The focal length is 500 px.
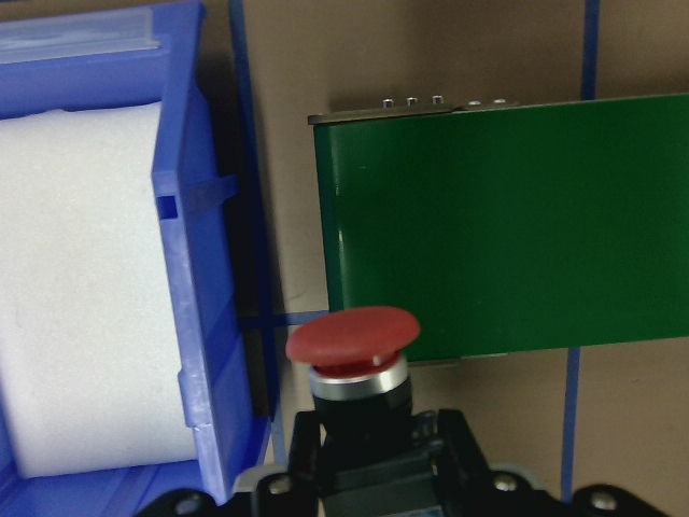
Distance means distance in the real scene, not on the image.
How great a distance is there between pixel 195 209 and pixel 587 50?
281 millimetres

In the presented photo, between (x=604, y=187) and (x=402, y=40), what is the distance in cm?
16.0

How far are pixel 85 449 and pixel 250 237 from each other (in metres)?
0.197

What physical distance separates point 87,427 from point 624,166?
1.303ft

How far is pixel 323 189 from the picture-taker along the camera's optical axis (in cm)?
28.8

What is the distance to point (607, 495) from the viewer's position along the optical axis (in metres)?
0.103

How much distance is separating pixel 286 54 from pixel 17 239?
0.215 meters

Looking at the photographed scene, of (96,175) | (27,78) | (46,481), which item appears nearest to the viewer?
(27,78)

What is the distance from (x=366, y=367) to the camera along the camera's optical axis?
14.8 centimetres

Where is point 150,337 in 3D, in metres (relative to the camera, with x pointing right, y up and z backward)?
(-0.137, -0.053, -0.346)

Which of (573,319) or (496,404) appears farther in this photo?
(496,404)

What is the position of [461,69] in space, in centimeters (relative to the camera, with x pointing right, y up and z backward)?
(7.7, 13.0, -33.9)

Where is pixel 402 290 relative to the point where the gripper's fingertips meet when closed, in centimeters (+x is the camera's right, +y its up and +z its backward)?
(2.1, 3.9, -14.3)

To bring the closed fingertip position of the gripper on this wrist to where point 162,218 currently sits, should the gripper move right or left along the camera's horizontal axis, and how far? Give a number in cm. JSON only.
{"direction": "left", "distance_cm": 9.5}

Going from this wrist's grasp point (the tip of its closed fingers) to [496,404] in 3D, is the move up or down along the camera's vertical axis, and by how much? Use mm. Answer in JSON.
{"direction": "down", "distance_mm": 58}

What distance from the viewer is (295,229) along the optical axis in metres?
0.361

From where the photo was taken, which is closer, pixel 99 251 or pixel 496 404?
pixel 99 251

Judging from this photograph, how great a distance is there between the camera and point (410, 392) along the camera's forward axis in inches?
6.00

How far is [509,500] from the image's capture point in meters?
0.104

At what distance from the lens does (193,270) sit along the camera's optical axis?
0.759 feet

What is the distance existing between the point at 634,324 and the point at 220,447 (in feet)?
0.846

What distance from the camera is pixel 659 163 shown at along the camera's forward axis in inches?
11.44

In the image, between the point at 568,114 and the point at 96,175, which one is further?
the point at 96,175

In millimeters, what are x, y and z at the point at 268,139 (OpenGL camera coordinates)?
(-55, 84, -346)

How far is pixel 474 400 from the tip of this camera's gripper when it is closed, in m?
0.260

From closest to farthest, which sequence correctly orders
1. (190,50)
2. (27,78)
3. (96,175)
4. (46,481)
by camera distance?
(190,50) < (27,78) < (96,175) < (46,481)

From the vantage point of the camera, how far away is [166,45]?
26.3cm
